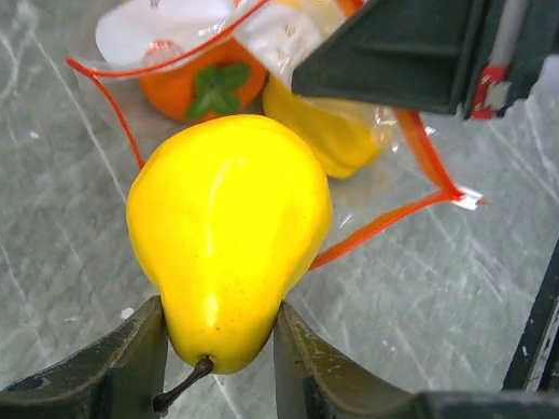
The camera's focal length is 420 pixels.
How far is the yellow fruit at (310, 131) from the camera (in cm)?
29.6
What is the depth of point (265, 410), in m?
0.241
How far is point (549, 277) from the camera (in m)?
0.346
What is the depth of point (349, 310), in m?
0.280
